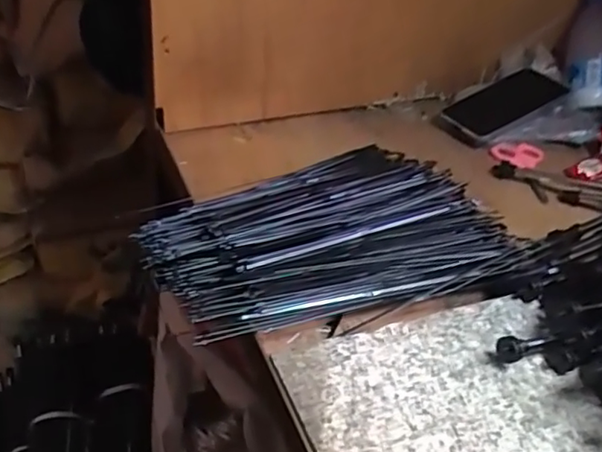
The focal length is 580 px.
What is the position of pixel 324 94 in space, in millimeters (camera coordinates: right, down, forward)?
(27, -165, 768)

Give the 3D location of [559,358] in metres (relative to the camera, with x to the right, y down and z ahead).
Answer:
(0.194, 0.103, 0.458)

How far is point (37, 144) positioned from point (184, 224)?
0.797 meters

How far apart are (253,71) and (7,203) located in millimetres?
725

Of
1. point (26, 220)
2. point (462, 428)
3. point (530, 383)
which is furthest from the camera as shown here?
point (26, 220)

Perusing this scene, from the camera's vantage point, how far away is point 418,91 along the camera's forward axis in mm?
833

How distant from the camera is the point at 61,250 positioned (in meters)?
1.344

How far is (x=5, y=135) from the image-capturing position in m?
1.042

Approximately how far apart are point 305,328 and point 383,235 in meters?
0.114

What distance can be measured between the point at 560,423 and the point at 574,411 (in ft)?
0.056

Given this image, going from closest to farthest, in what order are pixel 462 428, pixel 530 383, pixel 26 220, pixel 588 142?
pixel 462 428, pixel 530 383, pixel 588 142, pixel 26 220

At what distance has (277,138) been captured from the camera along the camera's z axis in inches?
29.28

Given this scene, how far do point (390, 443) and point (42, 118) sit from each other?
3.272ft

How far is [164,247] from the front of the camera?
47.3 cm

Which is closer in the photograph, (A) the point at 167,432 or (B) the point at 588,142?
(B) the point at 588,142

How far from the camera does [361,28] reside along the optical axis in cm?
70.5

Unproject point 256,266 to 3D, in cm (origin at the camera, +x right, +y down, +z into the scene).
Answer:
(-3.9, 3.5, 47.9)

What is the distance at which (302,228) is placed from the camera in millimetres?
519

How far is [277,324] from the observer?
465 millimetres

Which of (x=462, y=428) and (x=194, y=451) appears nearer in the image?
(x=462, y=428)

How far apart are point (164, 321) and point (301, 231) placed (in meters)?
0.395

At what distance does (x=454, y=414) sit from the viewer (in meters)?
0.415

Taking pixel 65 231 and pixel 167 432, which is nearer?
pixel 167 432
